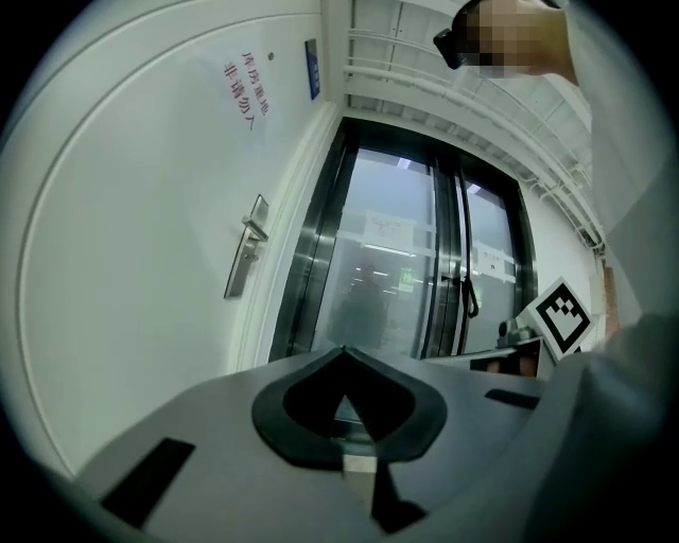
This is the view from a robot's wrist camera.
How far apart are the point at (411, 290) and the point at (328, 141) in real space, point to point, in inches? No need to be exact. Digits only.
41

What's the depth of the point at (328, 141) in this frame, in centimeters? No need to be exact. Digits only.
81

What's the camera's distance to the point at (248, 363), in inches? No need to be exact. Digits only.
19

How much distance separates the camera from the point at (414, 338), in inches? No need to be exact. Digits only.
34

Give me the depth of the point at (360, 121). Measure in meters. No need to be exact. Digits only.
1.05

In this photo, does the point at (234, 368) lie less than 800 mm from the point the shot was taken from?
Yes.

